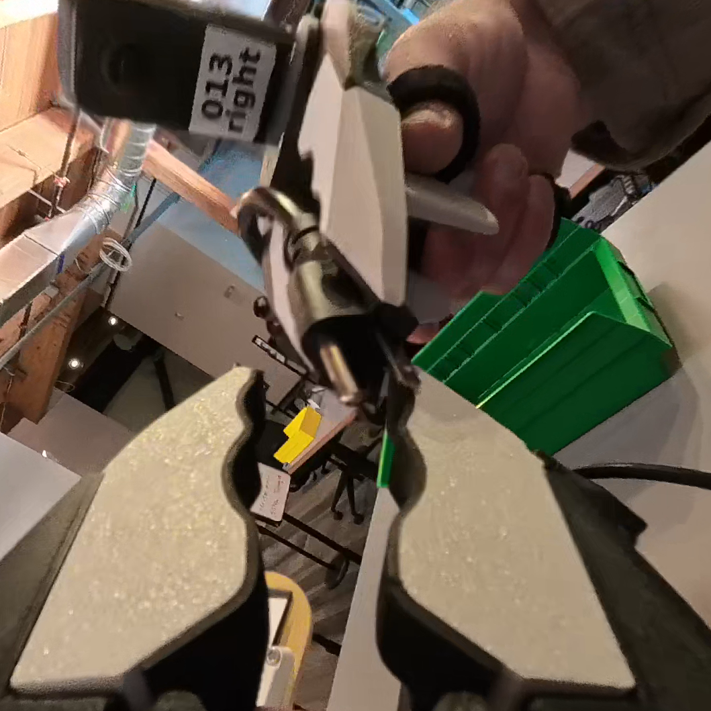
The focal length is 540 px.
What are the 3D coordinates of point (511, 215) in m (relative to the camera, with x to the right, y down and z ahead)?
(0.055, -0.048, 0.207)

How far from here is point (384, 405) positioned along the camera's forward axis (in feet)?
0.414

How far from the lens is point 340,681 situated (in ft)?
1.947

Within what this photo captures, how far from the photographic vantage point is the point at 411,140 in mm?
161

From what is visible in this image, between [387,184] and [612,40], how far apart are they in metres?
0.150

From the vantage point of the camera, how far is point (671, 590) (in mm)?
72

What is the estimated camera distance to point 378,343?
12.0cm

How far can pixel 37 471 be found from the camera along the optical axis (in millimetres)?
4436

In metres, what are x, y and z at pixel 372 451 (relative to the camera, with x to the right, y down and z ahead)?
(0.108, 0.747, 3.968)

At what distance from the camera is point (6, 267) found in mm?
3496

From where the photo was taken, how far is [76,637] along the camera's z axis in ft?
0.198

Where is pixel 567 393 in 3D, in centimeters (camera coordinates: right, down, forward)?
(18.3, 3.8, 48.3)

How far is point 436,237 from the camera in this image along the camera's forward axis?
20.0 centimetres
